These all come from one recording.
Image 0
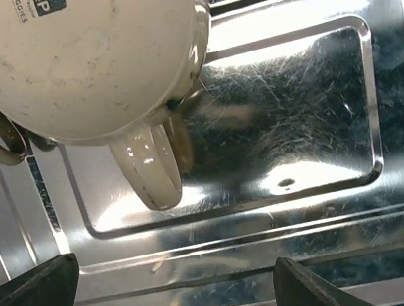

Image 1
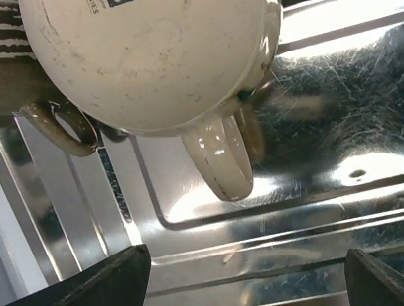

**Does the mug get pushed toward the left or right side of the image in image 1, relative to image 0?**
Right.

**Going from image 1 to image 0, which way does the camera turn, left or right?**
Right.

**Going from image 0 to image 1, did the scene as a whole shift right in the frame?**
Yes.

